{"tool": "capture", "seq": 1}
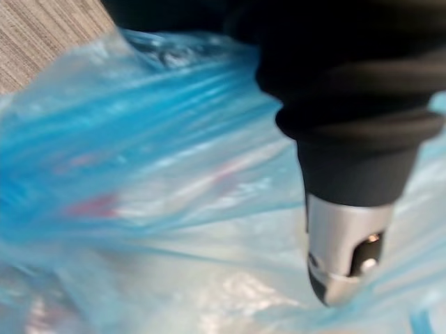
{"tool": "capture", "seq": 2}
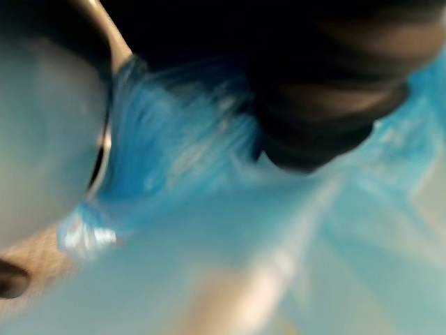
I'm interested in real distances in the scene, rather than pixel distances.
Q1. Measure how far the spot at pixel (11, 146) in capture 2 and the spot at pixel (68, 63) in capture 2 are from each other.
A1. I'd say 7.5 centimetres.

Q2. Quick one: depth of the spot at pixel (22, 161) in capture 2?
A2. Looks like 16.7 centimetres.

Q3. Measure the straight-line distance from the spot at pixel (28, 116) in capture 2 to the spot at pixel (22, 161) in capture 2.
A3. That's roughly 3.8 centimetres.

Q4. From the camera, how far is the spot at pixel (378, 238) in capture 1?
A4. Estimated at 9.9 centimetres.

